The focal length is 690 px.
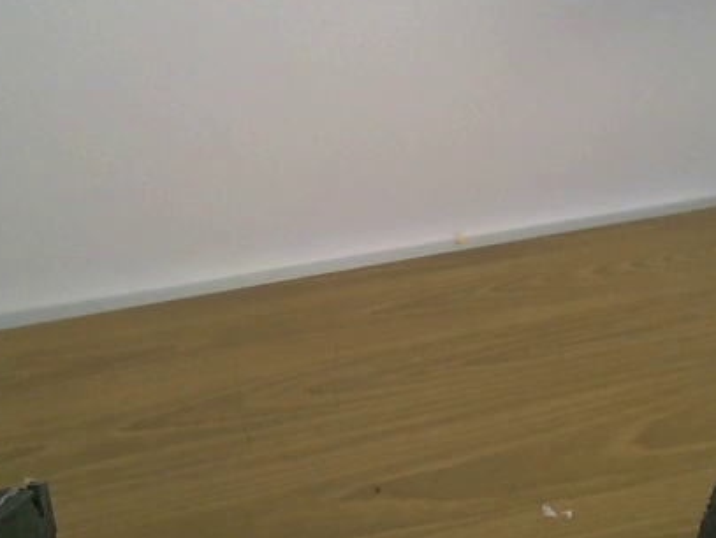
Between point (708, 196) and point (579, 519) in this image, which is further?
point (708, 196)

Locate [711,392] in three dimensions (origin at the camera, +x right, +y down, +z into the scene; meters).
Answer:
(0.246, 0.086, 0.473)

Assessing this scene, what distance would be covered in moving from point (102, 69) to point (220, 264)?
0.623 ft

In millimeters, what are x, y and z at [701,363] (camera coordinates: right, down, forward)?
(248, 68, 494)

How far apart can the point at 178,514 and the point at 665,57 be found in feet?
1.71

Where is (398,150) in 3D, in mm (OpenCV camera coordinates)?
(34, -98, 575)

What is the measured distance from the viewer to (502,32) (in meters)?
0.53

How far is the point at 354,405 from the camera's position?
473 millimetres

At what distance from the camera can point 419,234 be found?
63.3 centimetres

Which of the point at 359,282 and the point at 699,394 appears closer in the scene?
the point at 699,394

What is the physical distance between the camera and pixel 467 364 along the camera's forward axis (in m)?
0.50

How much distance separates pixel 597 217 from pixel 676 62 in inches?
5.95

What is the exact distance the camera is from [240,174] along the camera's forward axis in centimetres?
55.3

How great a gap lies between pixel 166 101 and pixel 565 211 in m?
0.38

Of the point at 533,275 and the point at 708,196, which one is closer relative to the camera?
the point at 533,275

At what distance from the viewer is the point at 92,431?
18.15 inches

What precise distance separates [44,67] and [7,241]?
0.15 metres

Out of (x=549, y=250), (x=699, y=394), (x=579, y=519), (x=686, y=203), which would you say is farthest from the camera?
(x=686, y=203)

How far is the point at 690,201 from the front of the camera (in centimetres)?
67.8

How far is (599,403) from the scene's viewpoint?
46.9 centimetres

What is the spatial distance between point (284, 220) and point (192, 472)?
9.20 inches

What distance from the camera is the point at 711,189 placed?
2.263 feet

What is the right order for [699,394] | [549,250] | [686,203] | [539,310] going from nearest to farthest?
[699,394] < [539,310] < [549,250] < [686,203]
